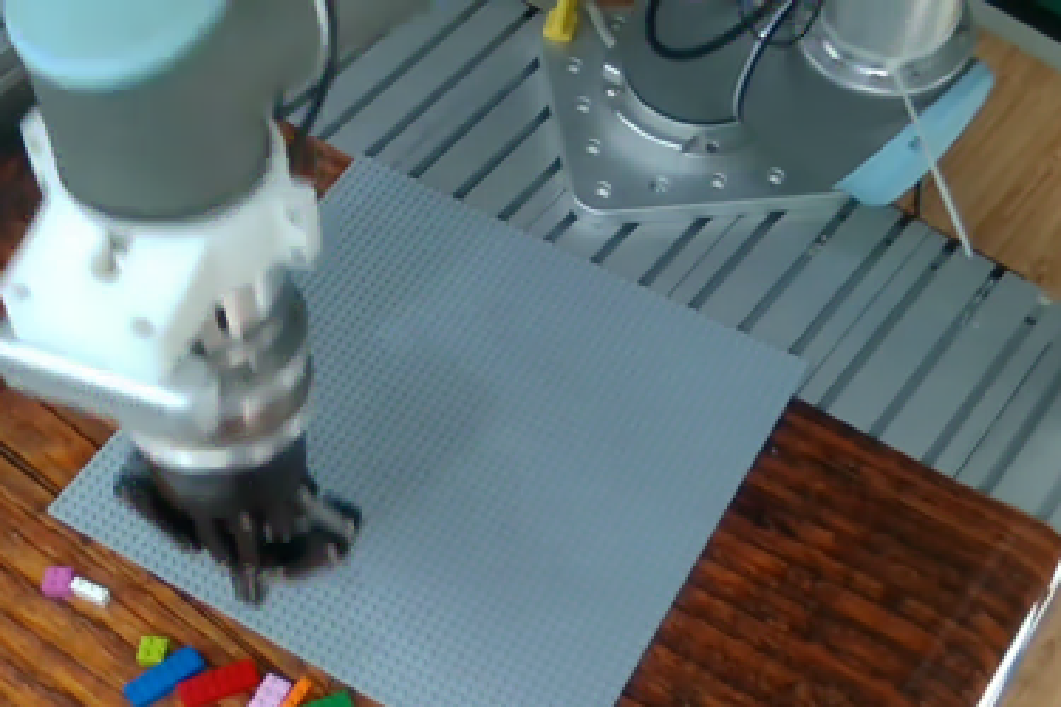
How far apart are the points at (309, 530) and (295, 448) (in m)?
0.057
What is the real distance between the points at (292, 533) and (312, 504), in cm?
5.2
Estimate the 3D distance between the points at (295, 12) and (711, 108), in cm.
62.8
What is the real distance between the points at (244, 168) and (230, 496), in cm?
17.5
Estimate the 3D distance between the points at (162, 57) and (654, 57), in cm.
65.4
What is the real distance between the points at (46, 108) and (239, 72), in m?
0.062
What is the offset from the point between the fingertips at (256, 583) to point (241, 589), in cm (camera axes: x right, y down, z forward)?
-0.6, 0.2, -1.3
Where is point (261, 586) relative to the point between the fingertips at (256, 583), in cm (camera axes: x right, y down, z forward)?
0.5, 0.1, -1.4
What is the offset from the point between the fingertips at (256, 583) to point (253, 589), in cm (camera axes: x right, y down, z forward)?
0.1, 0.2, -1.8
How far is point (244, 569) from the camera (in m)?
0.682
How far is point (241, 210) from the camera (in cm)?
45.7
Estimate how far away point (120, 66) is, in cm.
38.9
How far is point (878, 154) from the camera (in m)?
0.872
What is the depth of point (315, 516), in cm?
62.4
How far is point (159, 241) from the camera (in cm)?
44.9
